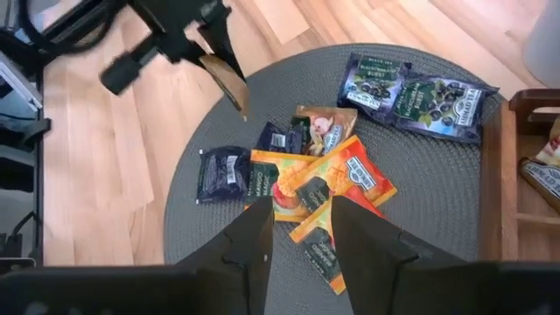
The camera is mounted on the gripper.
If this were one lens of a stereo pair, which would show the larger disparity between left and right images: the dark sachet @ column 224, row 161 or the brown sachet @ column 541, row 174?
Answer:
The brown sachet
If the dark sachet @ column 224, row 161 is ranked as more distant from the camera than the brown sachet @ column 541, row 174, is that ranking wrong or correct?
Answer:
Correct
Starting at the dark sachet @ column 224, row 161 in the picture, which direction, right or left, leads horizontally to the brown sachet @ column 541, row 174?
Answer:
Right
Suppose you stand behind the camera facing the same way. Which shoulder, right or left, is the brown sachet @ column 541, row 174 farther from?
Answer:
Left
